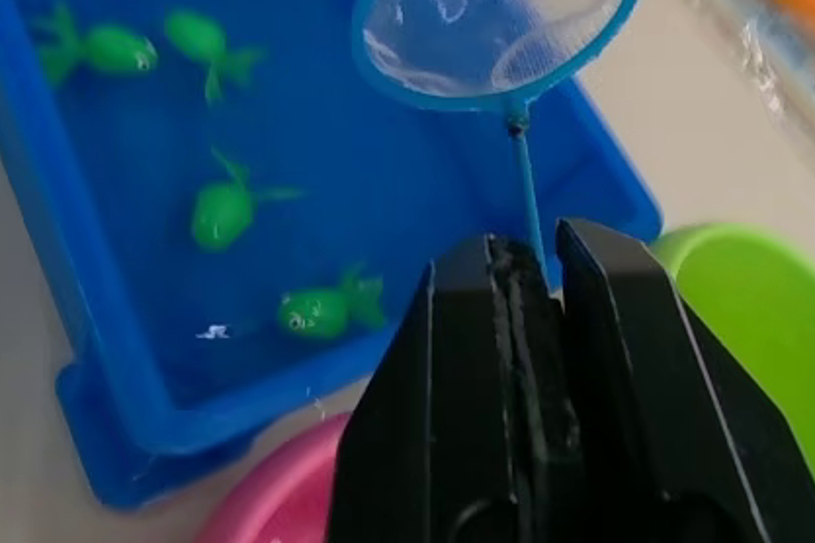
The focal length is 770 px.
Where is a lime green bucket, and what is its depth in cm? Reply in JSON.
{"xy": [774, 309], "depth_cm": 28.1}
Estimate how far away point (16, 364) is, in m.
0.211
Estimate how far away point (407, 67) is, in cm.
19.7
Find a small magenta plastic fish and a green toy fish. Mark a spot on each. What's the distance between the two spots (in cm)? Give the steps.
Small magenta plastic fish: pixel (313, 313), depth ≈ 24.6 cm
Green toy fish: pixel (196, 36), depth ≈ 27.0 cm
Difference in the image plane ≈ 10.5 cm
Depth difference = 27.0 − 24.6 = 2.4 cm
Total distance = √(difference in the image plane² + depth difference²) = √(10.5² + 2.4²) = 10.8 cm
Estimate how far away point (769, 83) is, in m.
0.510
